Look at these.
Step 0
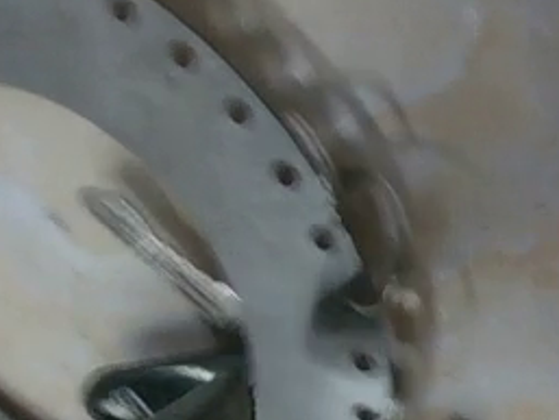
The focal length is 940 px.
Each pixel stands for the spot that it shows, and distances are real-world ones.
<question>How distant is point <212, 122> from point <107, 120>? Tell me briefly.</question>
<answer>As the crow flies, point <107, 120> to point <212, 122> is 0.021 m.</answer>
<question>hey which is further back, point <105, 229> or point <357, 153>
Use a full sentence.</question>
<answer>As for point <105, 229> and point <357, 153>, the farther away is point <105, 229>.</answer>
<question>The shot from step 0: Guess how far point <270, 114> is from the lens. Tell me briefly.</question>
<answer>Looking through the camera, point <270, 114> is about 0.148 m away.</answer>
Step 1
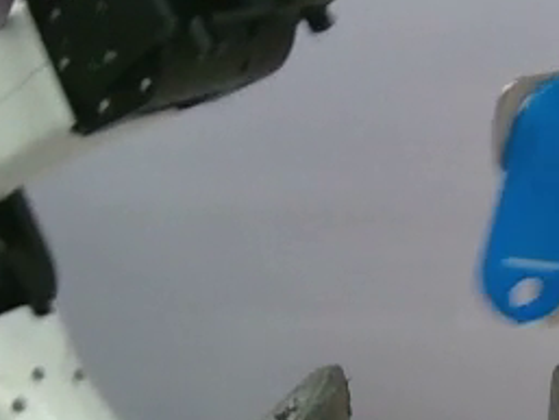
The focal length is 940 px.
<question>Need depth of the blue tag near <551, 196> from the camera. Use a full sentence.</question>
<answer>From where the picture was taken, the blue tag near <551, 196> is about 0.169 m away.</answer>
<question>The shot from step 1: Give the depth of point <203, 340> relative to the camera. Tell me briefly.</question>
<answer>Measured from the camera, point <203, 340> is 0.764 m away.</answer>
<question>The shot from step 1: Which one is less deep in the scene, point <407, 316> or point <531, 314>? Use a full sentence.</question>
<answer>Of point <407, 316> and point <531, 314>, nearest the camera position is point <531, 314>.</answer>
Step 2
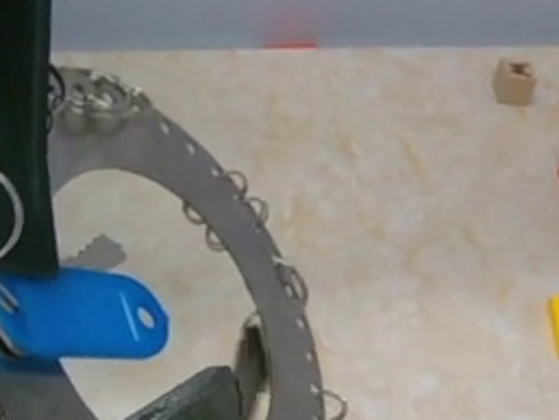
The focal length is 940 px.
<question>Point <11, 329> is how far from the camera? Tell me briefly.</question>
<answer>The scene depth at point <11, 329> is 0.205 m.</answer>
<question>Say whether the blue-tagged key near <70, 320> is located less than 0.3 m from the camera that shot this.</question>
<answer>yes</answer>
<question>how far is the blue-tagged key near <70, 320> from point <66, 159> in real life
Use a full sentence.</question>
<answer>The estimated distance from the blue-tagged key near <70, 320> to point <66, 159> is 0.055 m.</answer>
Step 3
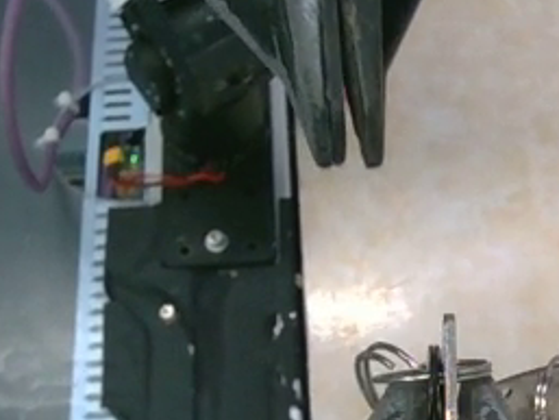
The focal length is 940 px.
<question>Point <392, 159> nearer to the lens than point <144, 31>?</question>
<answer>no</answer>
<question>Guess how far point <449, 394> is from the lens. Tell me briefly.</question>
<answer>Point <449, 394> has a depth from the camera of 0.130 m.</answer>
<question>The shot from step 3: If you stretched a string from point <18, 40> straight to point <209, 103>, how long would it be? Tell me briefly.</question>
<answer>The straight-line distance between point <18, 40> and point <209, 103> is 0.223 m.</answer>
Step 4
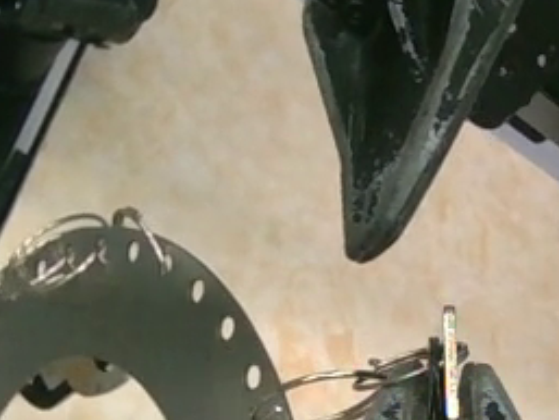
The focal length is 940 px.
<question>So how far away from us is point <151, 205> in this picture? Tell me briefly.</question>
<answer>In camera coordinates, point <151, 205> has a depth of 0.660 m.</answer>
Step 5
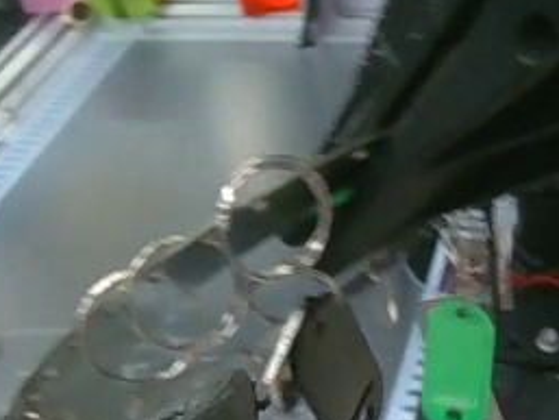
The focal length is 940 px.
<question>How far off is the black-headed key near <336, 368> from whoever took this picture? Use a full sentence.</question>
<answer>The photo places the black-headed key near <336, 368> at a depth of 0.207 m.</answer>
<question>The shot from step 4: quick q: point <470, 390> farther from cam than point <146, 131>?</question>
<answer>no</answer>
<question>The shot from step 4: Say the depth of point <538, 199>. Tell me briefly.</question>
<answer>The range from the camera to point <538, 199> is 0.932 m.</answer>
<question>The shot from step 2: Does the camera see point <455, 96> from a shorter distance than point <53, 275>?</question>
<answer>no</answer>
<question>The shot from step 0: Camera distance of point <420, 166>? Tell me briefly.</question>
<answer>Point <420, 166> has a depth from the camera of 0.144 m.</answer>
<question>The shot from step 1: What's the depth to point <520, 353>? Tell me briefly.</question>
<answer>The distance from the camera to point <520, 353> is 0.749 m.</answer>
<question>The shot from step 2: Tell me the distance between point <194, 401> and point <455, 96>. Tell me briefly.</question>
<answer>Going straight from point <194, 401> to point <455, 96> covers 0.740 m.</answer>
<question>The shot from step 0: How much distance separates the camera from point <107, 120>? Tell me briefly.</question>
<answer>Point <107, 120> is at a depth of 0.165 m.</answer>
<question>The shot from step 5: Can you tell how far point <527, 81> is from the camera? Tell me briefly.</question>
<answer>The range from the camera to point <527, 81> is 0.160 m.</answer>
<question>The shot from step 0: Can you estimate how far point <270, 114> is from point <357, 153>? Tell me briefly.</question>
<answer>From point <357, 153> to point <270, 114> it is 0.014 m.</answer>
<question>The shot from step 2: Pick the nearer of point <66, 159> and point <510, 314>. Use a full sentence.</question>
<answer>From the camera's viewpoint, the closer of point <66, 159> and point <510, 314> is point <66, 159>.</answer>
